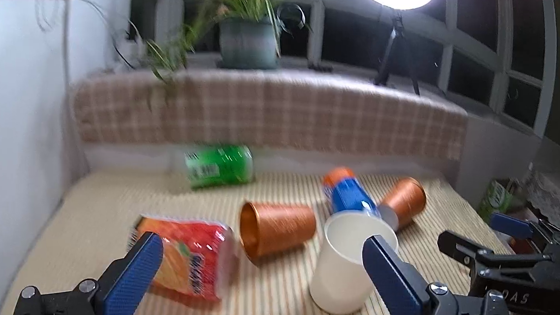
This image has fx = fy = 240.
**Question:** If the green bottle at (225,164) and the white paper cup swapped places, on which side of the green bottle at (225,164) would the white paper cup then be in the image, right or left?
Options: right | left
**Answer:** left

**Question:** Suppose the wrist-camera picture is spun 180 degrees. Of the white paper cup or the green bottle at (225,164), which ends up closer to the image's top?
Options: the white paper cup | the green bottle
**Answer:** the white paper cup

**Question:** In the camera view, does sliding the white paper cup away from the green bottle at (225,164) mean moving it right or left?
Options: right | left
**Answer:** right

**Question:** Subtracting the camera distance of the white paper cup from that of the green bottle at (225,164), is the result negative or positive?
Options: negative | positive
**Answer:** positive

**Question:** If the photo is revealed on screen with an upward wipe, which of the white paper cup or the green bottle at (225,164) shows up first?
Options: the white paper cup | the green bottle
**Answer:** the white paper cup

